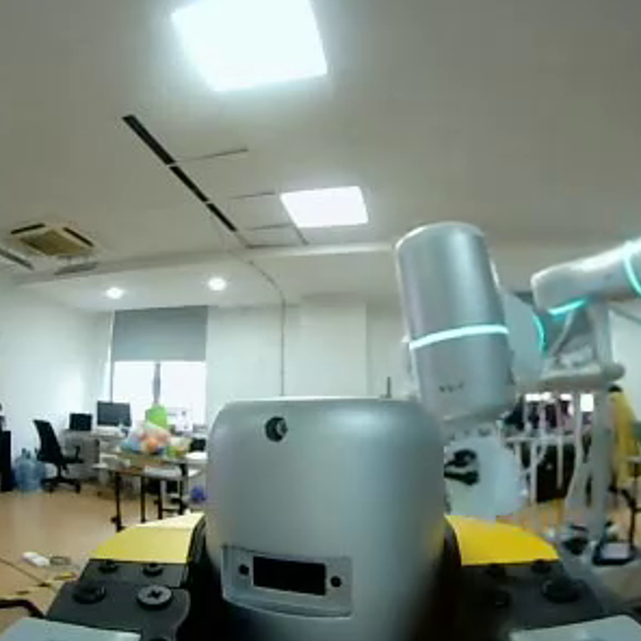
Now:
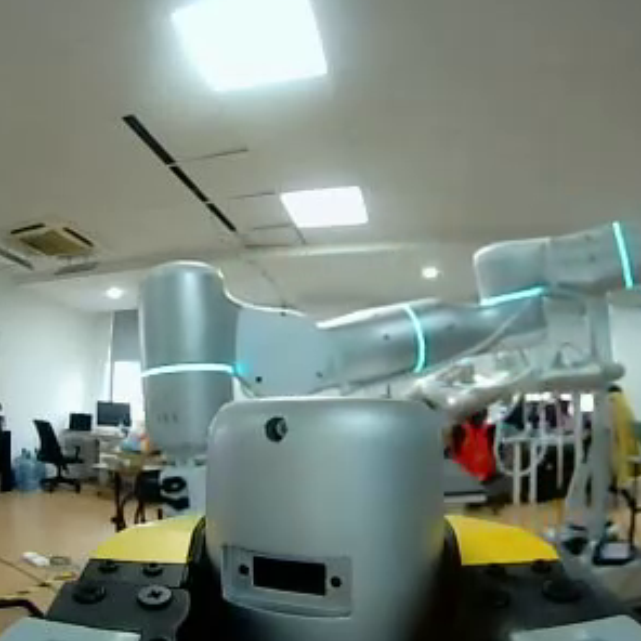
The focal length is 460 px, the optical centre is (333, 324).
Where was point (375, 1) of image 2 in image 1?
[375, 1]
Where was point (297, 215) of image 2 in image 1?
[297, 215]
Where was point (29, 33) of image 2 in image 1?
[29, 33]
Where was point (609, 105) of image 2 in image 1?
[609, 105]
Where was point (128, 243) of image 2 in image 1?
[128, 243]
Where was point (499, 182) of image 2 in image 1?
[499, 183]
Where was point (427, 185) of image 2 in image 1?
[427, 185]
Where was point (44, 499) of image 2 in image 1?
[44, 499]
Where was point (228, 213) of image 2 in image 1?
[228, 213]
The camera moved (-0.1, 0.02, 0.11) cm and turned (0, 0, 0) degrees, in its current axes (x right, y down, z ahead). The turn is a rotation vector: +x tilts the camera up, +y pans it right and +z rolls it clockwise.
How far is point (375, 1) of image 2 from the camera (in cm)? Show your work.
In image 1: (375, 1)
Lens distortion: too large to triangulate
Depth by eye: about 159.7 cm
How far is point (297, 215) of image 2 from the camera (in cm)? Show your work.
In image 1: (297, 215)
Lens distortion: small
Corrected for the turn = (297, 215) rotated by (0, 0, 0) degrees = (297, 215)
Shift in x = 297 - 297 = 0 px, too small to triangulate
Depth by eye: about 364.5 cm
